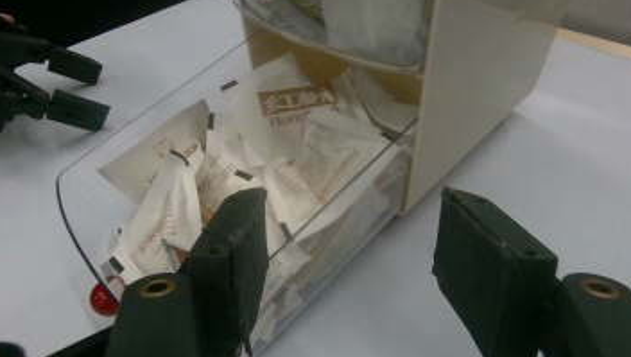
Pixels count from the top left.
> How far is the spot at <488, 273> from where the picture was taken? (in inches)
3.0 in
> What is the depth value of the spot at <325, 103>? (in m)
0.212 m
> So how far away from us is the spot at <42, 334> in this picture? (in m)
0.196 m
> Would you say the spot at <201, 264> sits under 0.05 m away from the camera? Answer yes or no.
no
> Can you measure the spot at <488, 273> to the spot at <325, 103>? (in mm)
151 mm
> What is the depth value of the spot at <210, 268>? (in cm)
7.1 cm
